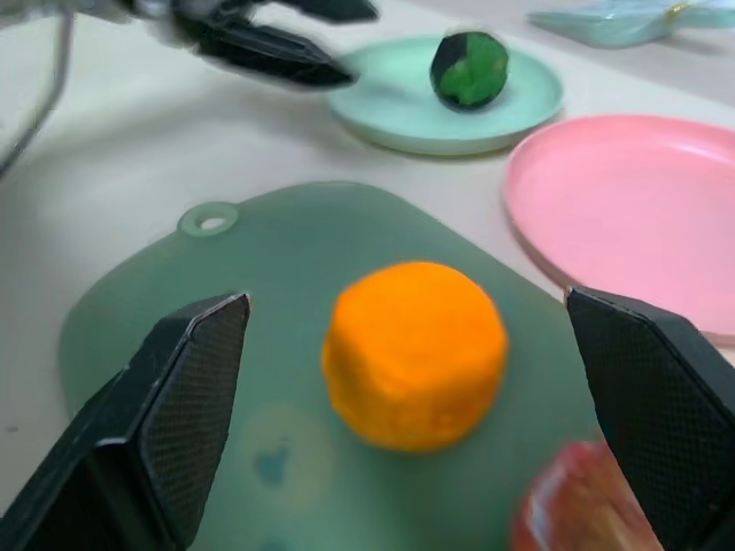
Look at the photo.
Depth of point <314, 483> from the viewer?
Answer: Maybe 17.1 cm.
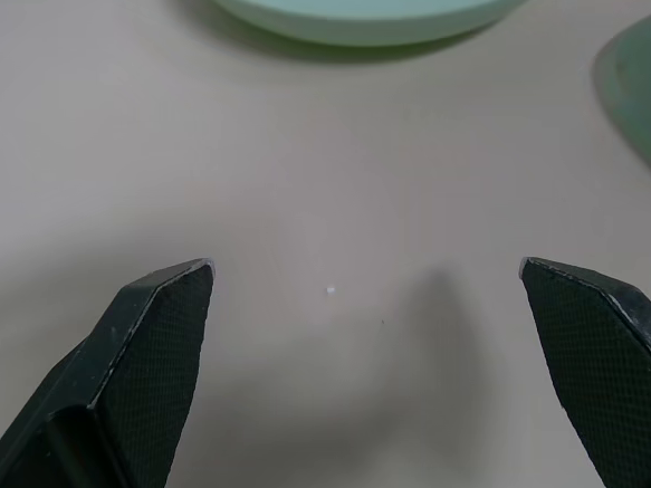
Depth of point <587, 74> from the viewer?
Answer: Maybe 17.3 cm.
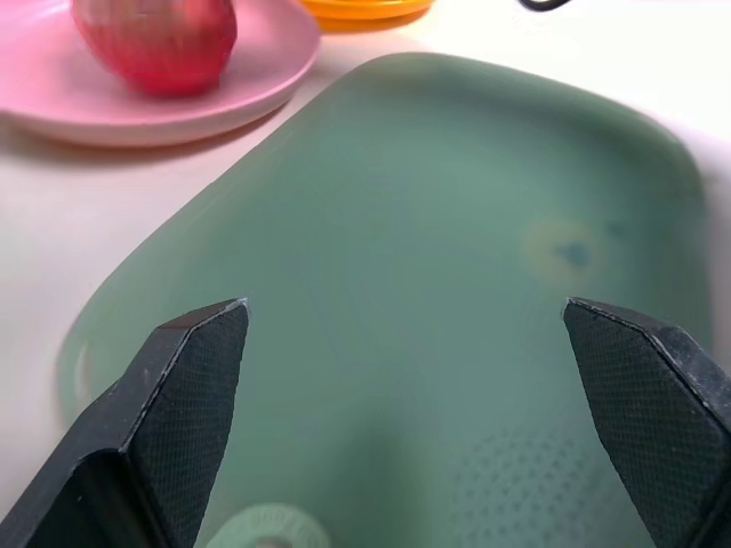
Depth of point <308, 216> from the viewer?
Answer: Maybe 19.8 cm.
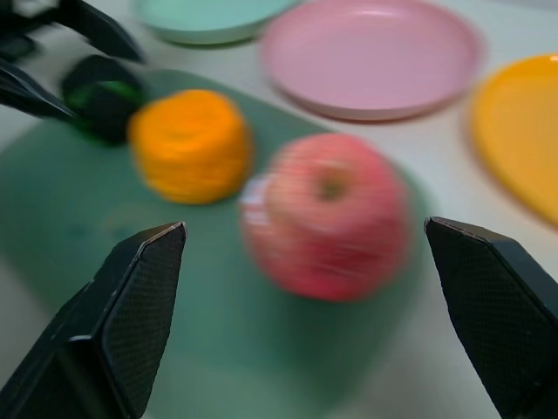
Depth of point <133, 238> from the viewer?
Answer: Maybe 7.7 cm.
